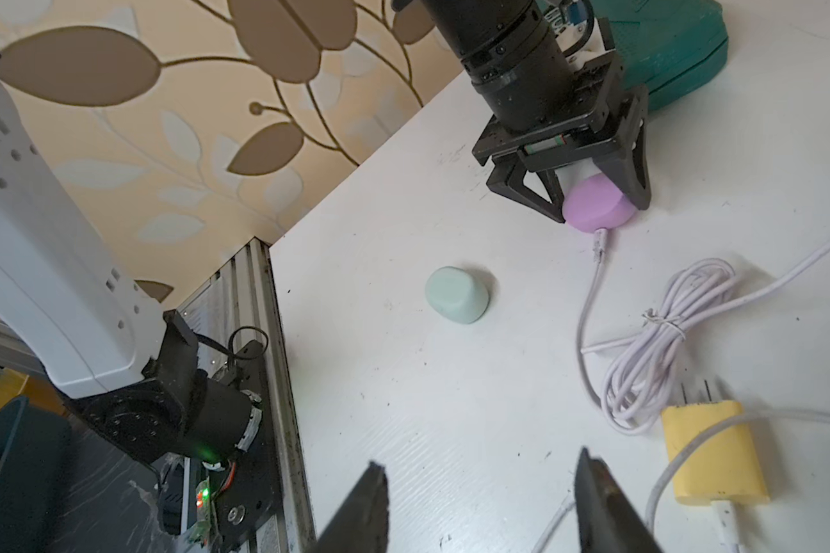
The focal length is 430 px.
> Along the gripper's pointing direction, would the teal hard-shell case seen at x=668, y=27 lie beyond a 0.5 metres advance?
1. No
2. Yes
1
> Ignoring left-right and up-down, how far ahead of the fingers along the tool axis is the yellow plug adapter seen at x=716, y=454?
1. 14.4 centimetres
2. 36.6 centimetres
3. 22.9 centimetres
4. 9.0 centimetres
4
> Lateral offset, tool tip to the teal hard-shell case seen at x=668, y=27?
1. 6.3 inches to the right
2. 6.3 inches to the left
1
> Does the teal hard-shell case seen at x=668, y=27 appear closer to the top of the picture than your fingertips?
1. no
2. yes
2
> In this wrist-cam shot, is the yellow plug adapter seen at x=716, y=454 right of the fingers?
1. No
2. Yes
2
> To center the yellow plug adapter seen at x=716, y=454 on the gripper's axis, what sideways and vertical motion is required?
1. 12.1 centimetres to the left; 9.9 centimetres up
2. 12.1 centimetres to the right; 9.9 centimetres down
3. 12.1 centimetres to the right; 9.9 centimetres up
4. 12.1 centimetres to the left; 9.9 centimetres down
2
